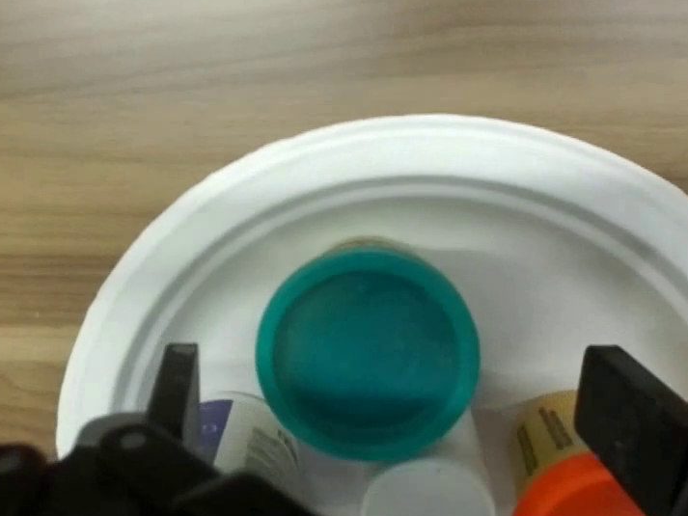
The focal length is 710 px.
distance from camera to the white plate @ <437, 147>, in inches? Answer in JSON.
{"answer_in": 7.1}

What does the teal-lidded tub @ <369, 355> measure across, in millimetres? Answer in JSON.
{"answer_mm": 50}

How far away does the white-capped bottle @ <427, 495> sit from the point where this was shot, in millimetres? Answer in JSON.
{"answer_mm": 164}

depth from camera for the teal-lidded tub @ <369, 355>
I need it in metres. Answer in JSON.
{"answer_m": 0.161}

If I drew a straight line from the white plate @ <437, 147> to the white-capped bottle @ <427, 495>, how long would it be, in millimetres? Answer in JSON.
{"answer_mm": 85}

